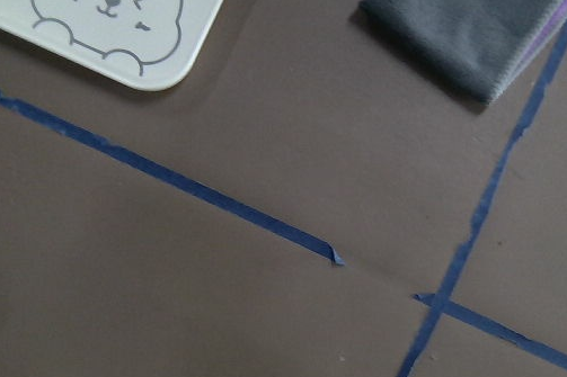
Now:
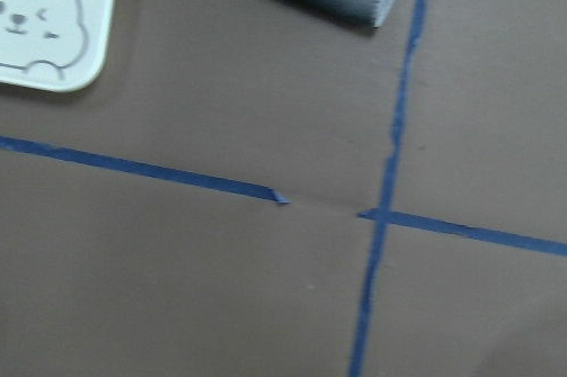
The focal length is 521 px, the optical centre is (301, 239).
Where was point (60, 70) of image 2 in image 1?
[141, 65]
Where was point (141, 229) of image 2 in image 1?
[183, 252]
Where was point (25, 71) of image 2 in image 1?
[103, 57]
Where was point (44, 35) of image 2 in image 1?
[135, 24]
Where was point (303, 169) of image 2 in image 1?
[369, 234]
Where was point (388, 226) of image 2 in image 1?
[442, 316]
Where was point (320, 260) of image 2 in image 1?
[362, 334]
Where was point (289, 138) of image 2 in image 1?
[362, 198]
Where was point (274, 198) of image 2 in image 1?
[330, 256]
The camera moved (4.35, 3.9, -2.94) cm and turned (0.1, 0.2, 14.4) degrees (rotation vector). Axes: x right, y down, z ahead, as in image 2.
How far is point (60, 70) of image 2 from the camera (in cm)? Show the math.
Same point in image 1: (141, 65)
Lens distortion: small
With the camera's turn undone = (141, 65) rotated by (-0.1, -0.2, -14.4) degrees = (101, 111)
Parallax in x = 101 - 60 = 41 px
Pixels from centre = 101 - 301 = -200 px
Depth = (focal length × move right - pixels from centre × move ahead) / parallax = (521 × 4.35 - (-200) × (-2.94)) / 41 = (2266.35 - 588) / 41 = 1678.35 / 41 = 40.9 cm
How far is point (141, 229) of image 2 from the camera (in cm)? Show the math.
Same point in image 1: (183, 252)
Lens distortion: small
With the camera's turn undone = (183, 252) rotated by (-0.1, -0.2, -14.4) degrees = (188, 282)
Parallax in y = 282 - 229 = 53 px
Pixels from centre = 282 - 239 = 43 px
Depth = (focal length × move down - pixels from centre × move ahead) / parallax = (521 × 3.9 - 43 × (-2.94)) / 53 = (2031.9 - (-126.42)) / 53 = 2158.32 / 53 = 40.7 cm
